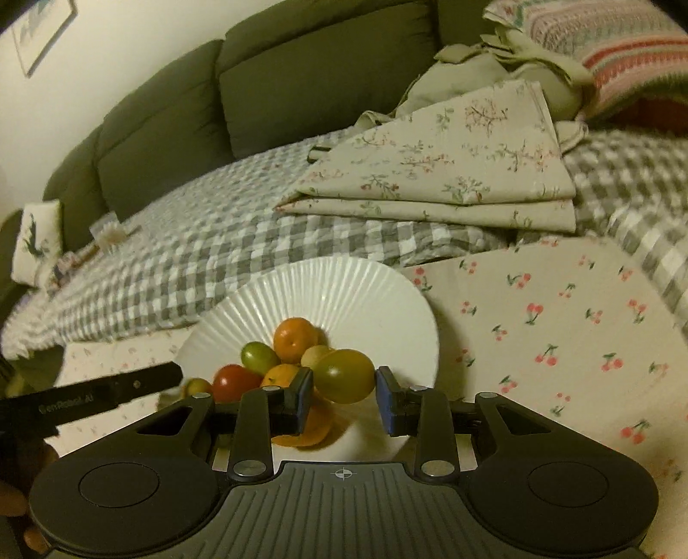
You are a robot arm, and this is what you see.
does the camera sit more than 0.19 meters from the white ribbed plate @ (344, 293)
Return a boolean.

true

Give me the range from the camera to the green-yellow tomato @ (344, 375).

0.131 meters

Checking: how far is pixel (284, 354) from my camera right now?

0.229 meters

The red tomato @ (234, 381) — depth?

0.205 meters

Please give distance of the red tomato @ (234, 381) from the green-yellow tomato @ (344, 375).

0.108 meters

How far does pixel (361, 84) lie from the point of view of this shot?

0.583 meters

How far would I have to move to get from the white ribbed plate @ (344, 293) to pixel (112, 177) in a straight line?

1.079 meters

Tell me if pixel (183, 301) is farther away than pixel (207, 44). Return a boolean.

false

